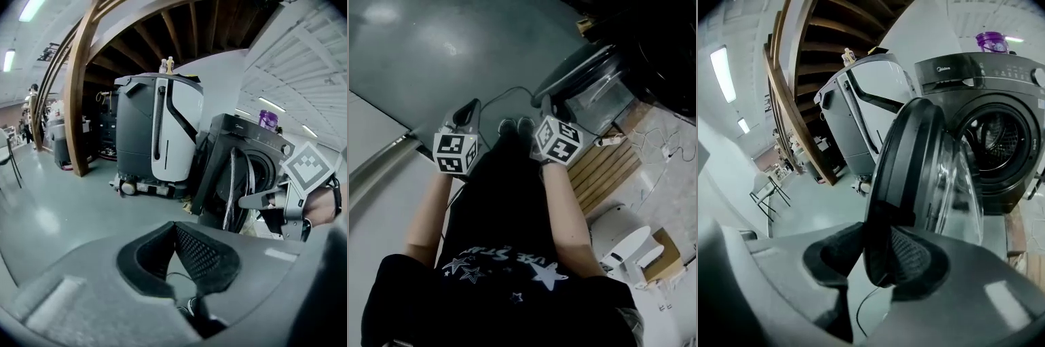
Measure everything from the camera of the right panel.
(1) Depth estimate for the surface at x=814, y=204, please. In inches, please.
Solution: 52.7
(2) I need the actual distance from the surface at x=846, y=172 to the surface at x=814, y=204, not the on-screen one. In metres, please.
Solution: 0.699
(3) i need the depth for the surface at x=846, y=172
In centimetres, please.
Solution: 167.7
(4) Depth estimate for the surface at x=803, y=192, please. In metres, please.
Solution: 1.774
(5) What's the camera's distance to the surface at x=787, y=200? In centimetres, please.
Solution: 180.4
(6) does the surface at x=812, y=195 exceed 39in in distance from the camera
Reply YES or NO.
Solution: YES
